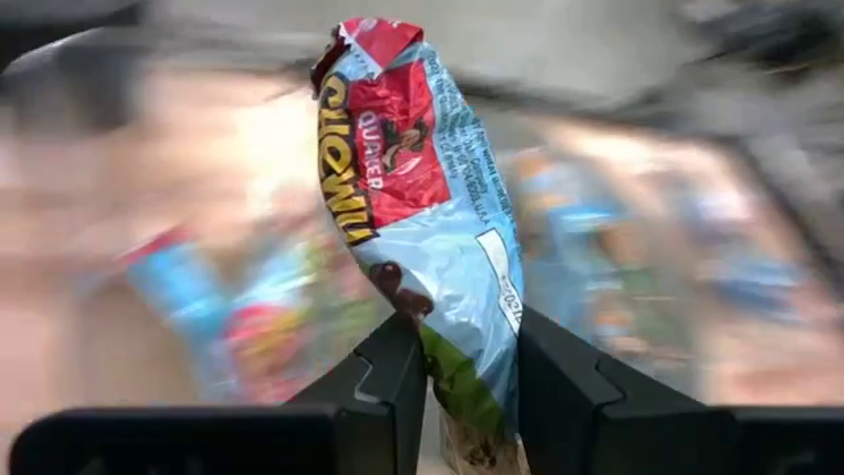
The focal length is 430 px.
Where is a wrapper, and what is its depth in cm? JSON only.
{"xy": [449, 376], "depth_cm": 8.2}
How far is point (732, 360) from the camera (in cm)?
42.9
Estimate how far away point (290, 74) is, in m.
0.393
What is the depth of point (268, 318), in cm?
27.0
